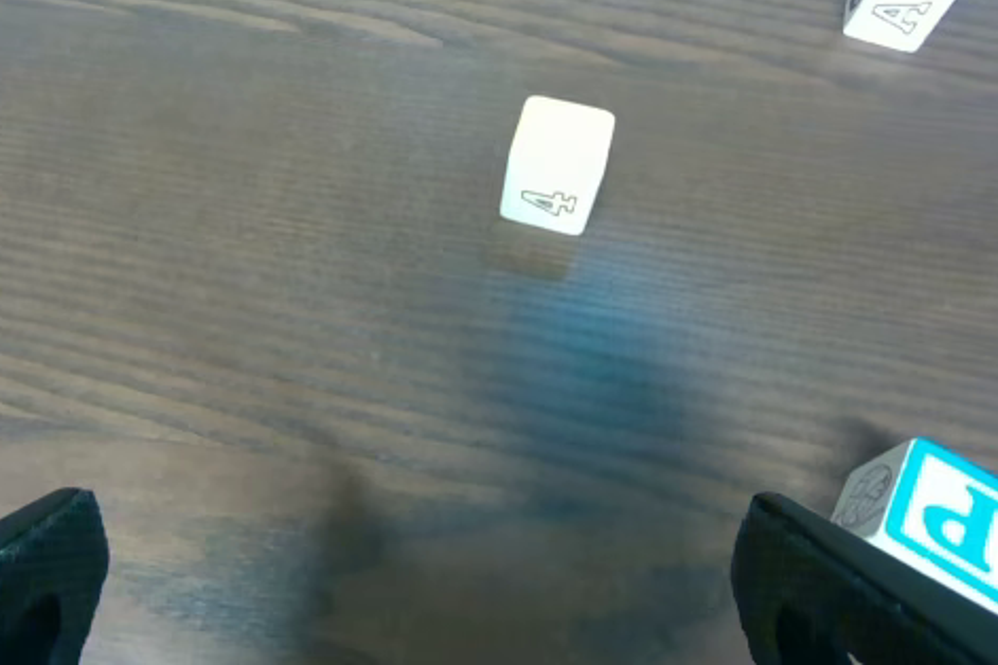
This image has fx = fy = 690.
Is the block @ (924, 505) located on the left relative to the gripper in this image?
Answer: No.
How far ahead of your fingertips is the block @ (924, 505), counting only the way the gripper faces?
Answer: Around 4.9 centimetres.
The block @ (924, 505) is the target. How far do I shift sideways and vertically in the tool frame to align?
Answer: Right: 11.9 centimetres; down: 4.3 centimetres.
